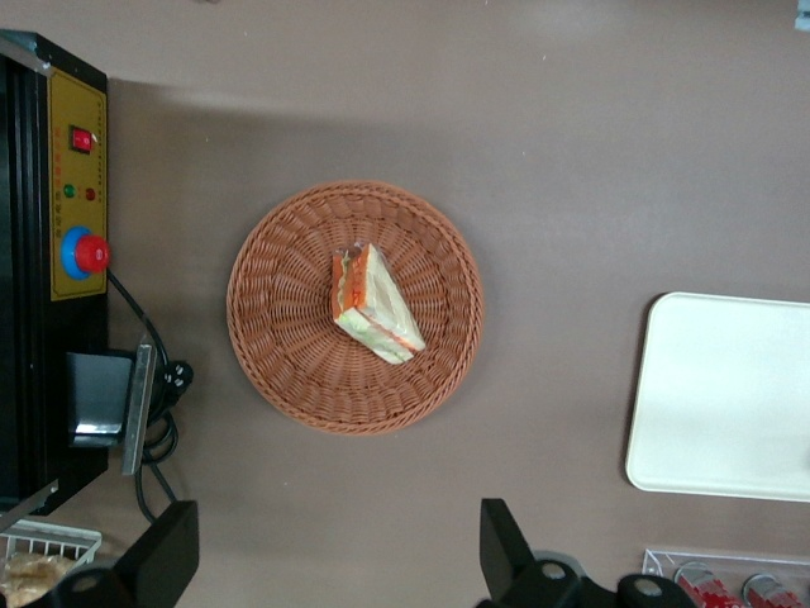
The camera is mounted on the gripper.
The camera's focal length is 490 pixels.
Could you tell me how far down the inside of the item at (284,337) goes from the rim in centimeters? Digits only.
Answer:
4.3
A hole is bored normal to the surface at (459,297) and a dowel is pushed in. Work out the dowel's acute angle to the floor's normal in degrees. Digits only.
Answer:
57
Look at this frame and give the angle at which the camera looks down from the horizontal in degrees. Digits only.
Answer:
83
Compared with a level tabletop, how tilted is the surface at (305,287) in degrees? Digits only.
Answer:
2
